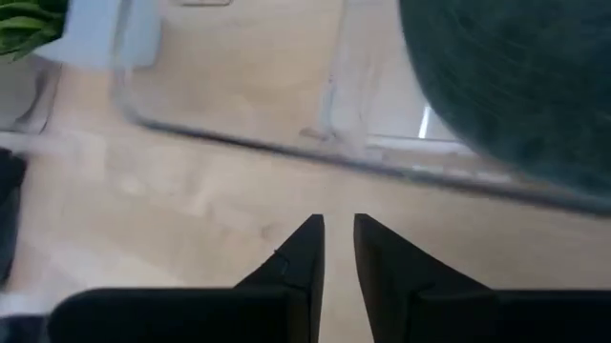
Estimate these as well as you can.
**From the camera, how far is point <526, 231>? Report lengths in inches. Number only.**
4.7

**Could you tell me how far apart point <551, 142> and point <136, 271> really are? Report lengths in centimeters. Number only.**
27.9

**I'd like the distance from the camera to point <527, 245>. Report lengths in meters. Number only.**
0.119

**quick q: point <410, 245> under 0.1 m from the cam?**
Yes.

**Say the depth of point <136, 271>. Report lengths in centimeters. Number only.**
24.7

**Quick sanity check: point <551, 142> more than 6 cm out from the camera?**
Yes.

